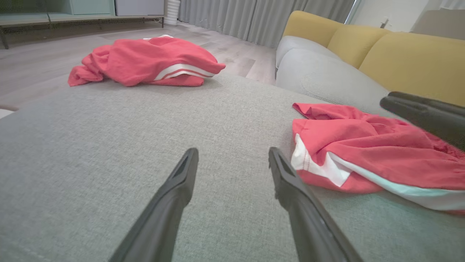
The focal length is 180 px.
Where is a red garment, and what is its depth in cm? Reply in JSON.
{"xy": [165, 61], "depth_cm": 27.8}
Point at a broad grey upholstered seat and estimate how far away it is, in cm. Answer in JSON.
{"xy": [94, 144], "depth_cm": 18.5}
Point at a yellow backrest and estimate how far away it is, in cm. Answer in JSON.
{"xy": [414, 62], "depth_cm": 88.3}
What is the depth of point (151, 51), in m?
0.28
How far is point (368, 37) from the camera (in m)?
1.44
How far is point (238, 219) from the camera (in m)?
0.16
